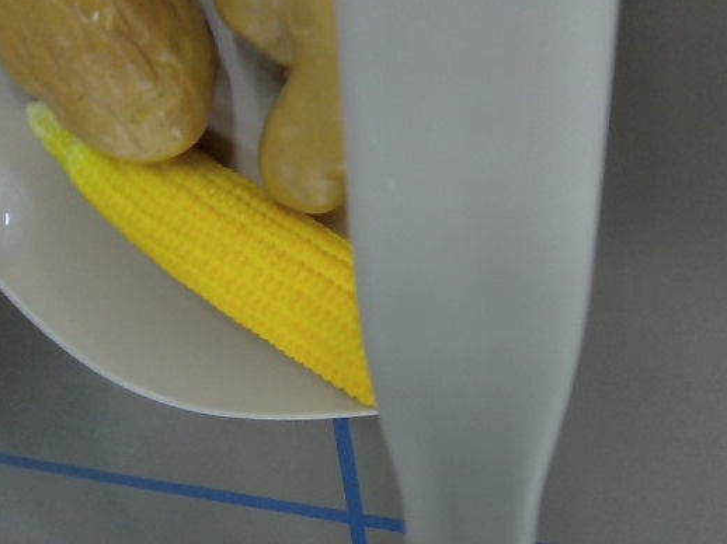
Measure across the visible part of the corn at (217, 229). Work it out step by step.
Real size ≈ 5.0 cm
Edge pixels: (182, 283), (249, 181)
Apparent size = √((249 − 182)² + (283 − 181)²) = 122 px
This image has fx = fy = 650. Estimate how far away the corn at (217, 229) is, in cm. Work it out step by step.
Depth = focal length × real size ÷ apparent size = 650 × 5.0 ÷ 122 = 26.6 cm
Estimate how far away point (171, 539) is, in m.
0.457
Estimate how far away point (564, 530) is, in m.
0.348
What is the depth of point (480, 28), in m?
0.096
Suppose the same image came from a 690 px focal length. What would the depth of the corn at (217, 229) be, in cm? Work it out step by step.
Depth = focal length × real size ÷ apparent size = 690 × 5.0 ÷ 122 = 28.3 cm
